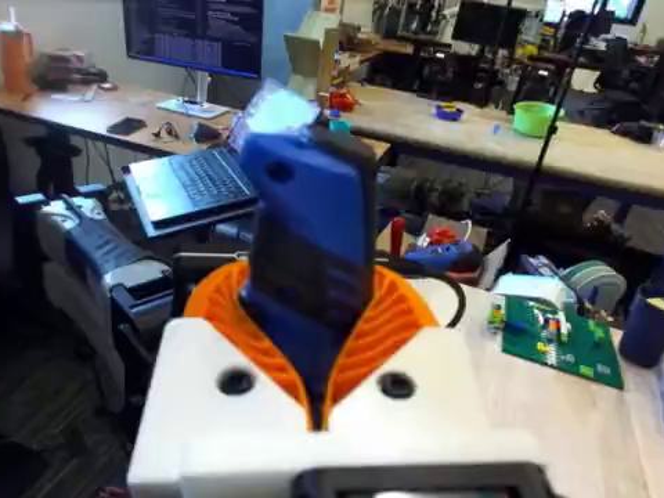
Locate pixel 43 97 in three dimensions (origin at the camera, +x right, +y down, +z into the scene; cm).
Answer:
(-109.6, -57.7, 185.1)

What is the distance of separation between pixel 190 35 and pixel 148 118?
0.34 metres

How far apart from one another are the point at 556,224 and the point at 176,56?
5.818ft

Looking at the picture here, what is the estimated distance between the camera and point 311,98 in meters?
2.27

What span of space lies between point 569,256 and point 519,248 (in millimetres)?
196

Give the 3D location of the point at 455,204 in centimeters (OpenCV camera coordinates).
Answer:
(69.0, -25.3, 288.0)

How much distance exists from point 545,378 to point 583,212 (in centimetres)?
205.3

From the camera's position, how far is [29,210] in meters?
0.49

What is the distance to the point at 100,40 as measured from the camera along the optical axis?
2435 mm

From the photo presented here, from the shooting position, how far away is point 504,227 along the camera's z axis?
2.69 meters

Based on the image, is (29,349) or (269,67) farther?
(269,67)

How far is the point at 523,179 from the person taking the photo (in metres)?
2.03

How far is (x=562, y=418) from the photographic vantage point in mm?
649

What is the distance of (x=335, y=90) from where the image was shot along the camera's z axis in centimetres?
246.1

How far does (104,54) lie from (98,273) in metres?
2.48

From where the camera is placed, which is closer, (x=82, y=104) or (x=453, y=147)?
(x=82, y=104)

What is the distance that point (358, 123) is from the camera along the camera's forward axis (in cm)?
212.6

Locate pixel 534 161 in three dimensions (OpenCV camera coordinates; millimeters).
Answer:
(785, -343, 2016)

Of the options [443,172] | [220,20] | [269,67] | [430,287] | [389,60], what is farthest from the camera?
[389,60]

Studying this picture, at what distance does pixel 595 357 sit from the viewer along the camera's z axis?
0.77 metres

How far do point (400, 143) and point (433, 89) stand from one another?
0.84 meters

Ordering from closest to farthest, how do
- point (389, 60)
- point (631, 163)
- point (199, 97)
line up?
point (199, 97) < point (631, 163) < point (389, 60)
